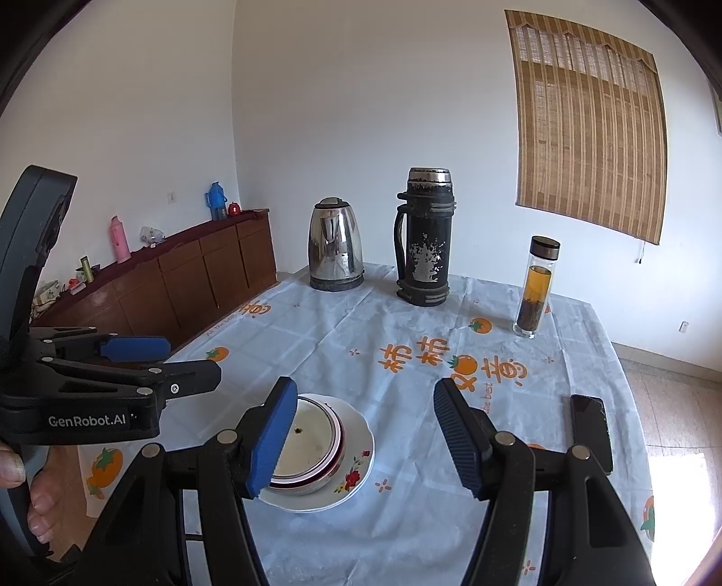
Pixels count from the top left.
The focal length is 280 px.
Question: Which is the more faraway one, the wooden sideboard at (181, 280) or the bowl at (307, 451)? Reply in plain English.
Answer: Measured from the camera, the farther of the wooden sideboard at (181, 280) and the bowl at (307, 451) is the wooden sideboard.

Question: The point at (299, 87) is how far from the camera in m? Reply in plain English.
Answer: From the lens, the point at (299, 87) is about 1.73 m away.

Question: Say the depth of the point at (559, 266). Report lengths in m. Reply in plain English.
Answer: The point at (559, 266) appears at a camera distance of 1.54 m.

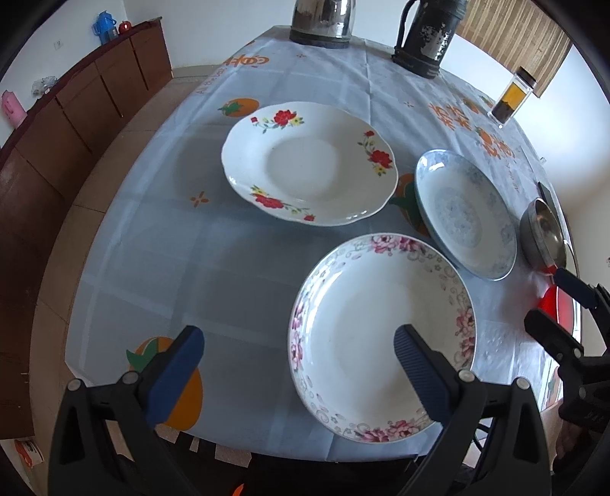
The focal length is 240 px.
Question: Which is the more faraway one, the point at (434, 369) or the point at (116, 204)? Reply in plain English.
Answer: Measured from the camera, the farther of the point at (434, 369) and the point at (116, 204) is the point at (116, 204).

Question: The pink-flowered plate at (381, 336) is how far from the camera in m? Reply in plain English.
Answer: From the lens, the pink-flowered plate at (381, 336) is about 0.18 m away.

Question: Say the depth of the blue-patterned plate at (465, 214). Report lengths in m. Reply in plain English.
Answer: The blue-patterned plate at (465, 214) appears at a camera distance of 0.24 m.

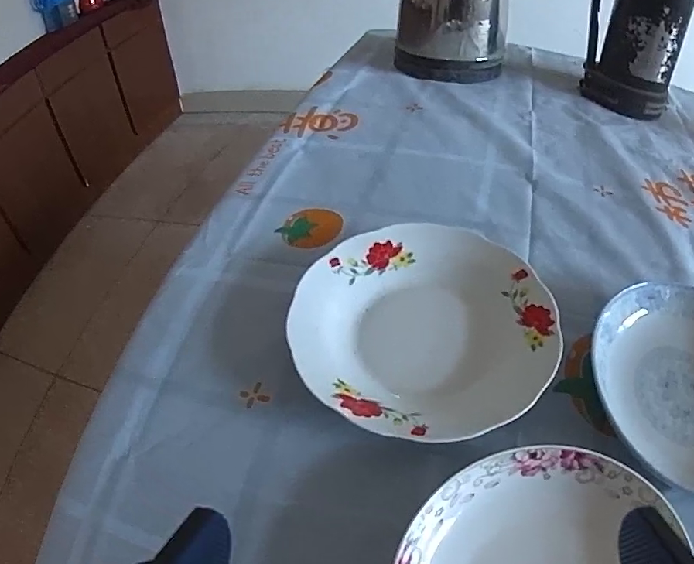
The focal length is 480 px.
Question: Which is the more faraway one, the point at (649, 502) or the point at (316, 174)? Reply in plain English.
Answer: Measured from the camera, the farther of the point at (649, 502) and the point at (316, 174) is the point at (316, 174).

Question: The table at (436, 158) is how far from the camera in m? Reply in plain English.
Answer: From the lens, the table at (436, 158) is about 0.48 m away.

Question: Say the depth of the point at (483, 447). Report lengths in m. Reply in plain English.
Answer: The point at (483, 447) appears at a camera distance of 0.26 m.

